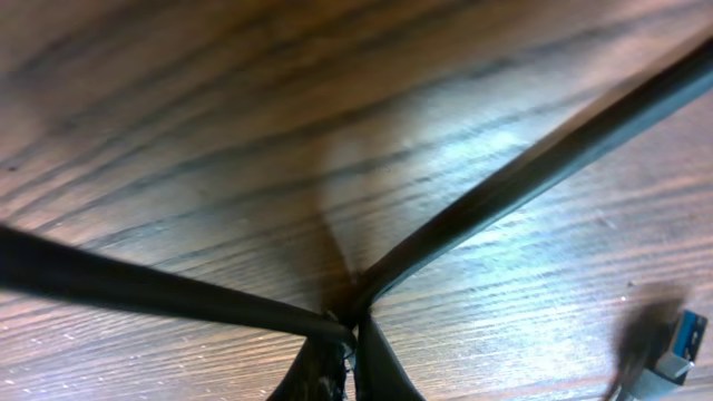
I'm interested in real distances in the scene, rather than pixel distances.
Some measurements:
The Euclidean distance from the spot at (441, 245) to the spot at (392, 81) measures 4 centimeters.
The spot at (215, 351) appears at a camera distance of 12 centimeters.
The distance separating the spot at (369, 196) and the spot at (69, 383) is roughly 16 centimeters.
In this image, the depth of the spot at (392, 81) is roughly 5 centimeters.
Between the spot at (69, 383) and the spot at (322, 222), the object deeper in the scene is the spot at (69, 383).
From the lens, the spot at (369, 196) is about 7 centimeters away.
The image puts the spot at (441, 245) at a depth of 7 centimeters.
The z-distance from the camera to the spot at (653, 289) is 8 centimeters.
